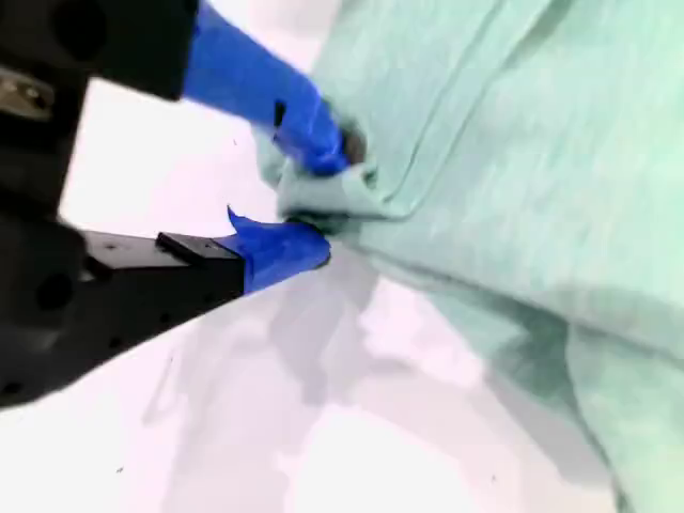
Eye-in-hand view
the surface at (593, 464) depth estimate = 10.4 centimeters
